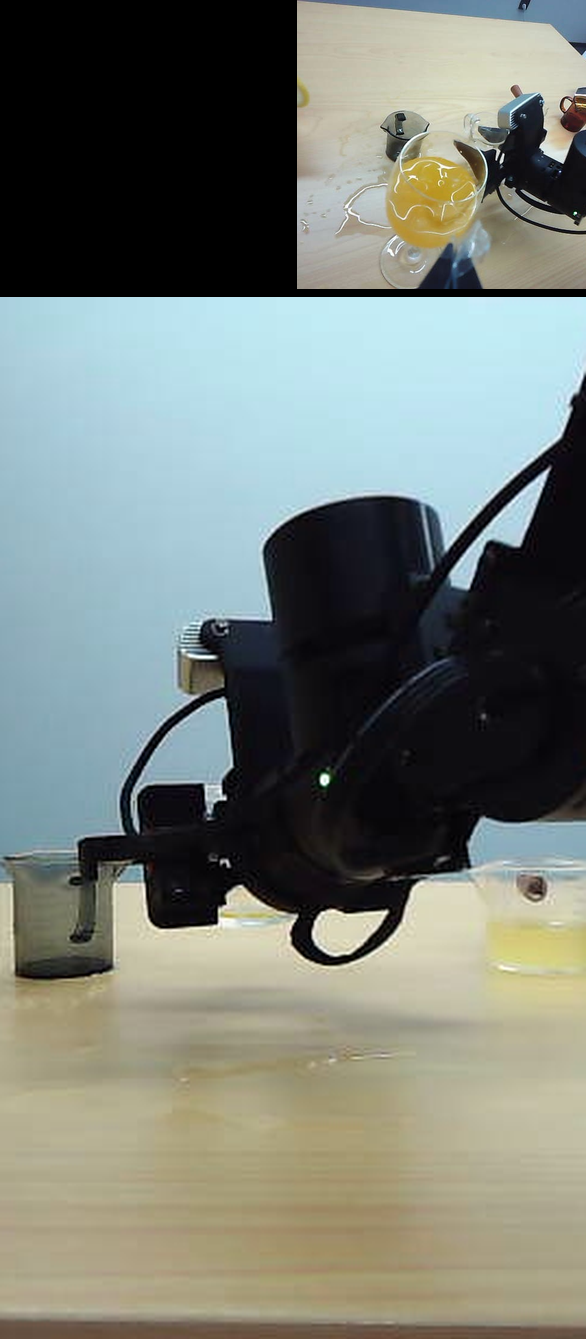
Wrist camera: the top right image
Q: how far forward along the gripper's axis is the wet spill at column 359, row 204 relative to the finger tips
I need it in cm.
A: 21.2 centimeters
Q: Could you work out how far sideways the hand needs to shift to line up with the wet spill at column 359, row 204, in cm?
A: left: 15.4 centimeters
